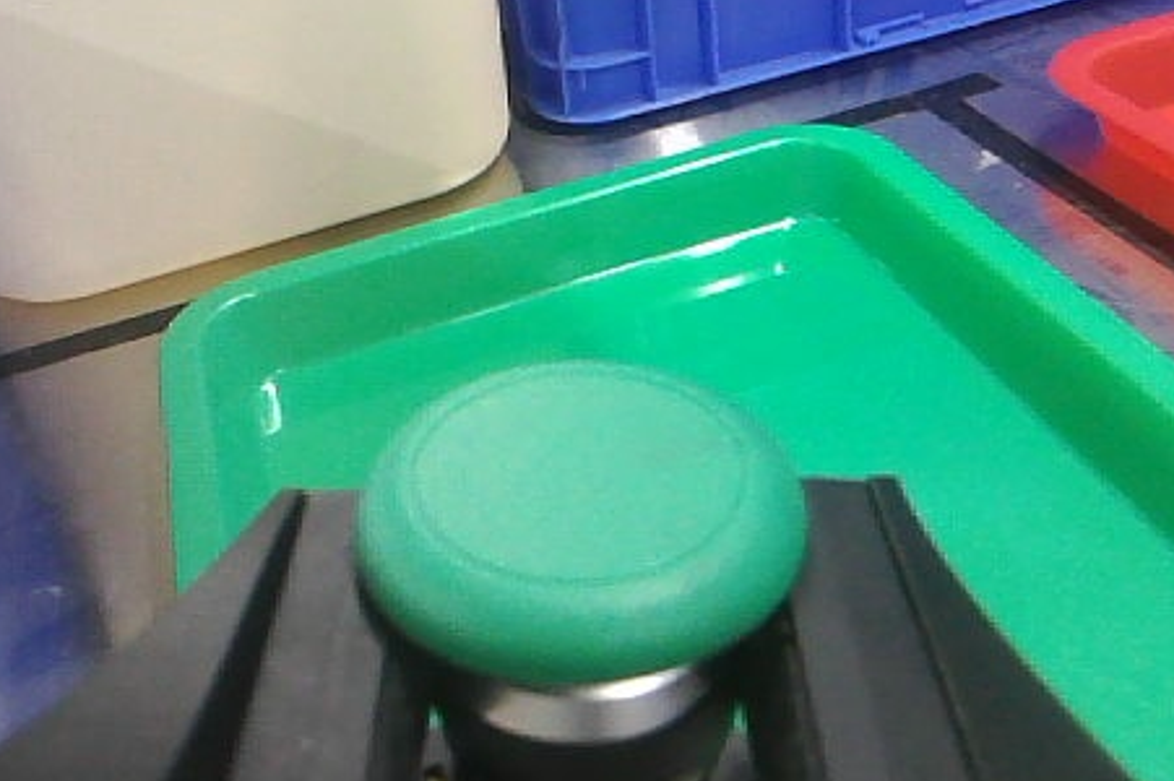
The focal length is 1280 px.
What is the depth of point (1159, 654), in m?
0.301
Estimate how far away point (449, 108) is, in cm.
51.4
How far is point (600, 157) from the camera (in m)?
0.552
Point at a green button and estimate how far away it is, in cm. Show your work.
Position in the image: (576, 521)
Edges: (357, 549), (799, 494)
Size in the image = √((799 − 357)² + (549 − 494)²) = 445 px
Real size ≈ 3.7 cm
Distance from the camera = focal length × real size ÷ size in the image = 1280 × 3.7 ÷ 445 = 10.6 cm
